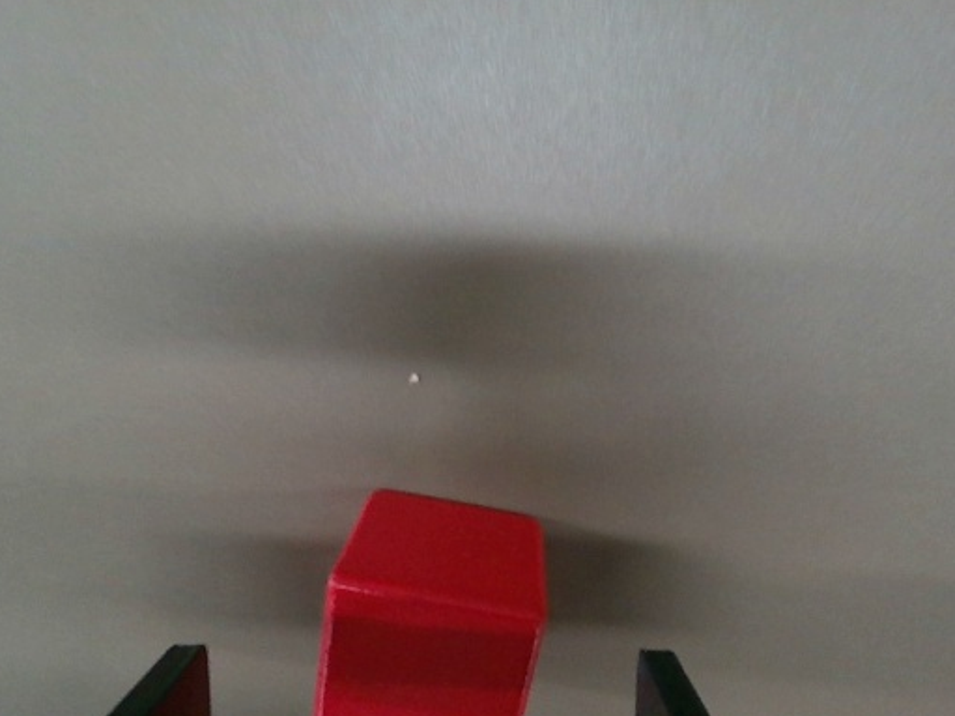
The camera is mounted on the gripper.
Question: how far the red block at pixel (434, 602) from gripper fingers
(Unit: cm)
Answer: roughly 1.5 centimeters

